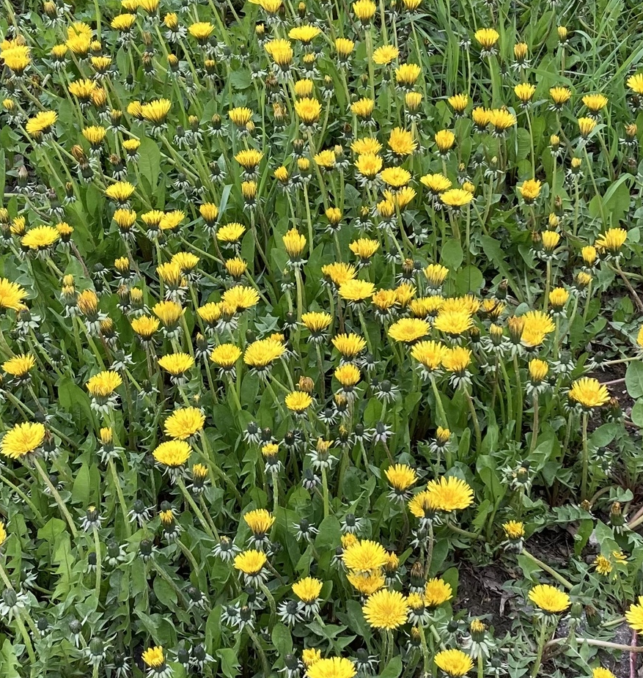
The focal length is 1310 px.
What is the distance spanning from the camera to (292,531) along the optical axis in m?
2.37

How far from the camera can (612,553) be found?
7.87 ft

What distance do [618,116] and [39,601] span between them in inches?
68.9

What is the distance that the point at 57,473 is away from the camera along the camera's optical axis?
101 inches

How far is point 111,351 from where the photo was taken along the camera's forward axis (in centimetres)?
273

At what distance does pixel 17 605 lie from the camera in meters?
2.25

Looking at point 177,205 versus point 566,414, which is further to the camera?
point 177,205

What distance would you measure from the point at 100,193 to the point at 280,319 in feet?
1.85

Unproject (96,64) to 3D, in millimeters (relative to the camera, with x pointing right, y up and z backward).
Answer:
(-524, 636, -2982)

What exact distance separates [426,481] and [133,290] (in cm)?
68

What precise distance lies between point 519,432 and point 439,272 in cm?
39

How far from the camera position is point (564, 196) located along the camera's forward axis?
9.67ft

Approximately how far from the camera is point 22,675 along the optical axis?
2295 mm

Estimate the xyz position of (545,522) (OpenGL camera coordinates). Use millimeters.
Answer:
(414, -336, -2517)

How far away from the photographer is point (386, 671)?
2226 mm

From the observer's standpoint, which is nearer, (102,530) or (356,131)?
(102,530)

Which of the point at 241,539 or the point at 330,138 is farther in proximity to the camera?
the point at 330,138

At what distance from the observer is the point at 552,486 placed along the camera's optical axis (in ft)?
8.53

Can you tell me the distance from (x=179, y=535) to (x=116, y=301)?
617 millimetres

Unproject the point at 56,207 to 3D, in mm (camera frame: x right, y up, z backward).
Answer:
(-620, 307, -3025)

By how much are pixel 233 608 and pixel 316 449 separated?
32 centimetres
